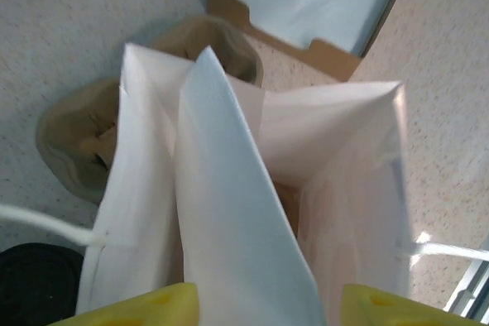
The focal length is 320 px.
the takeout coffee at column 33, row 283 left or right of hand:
left
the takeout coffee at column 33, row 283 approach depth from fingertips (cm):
15.3
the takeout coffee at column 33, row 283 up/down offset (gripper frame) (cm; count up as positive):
-14.9
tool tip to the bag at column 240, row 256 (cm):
2.2
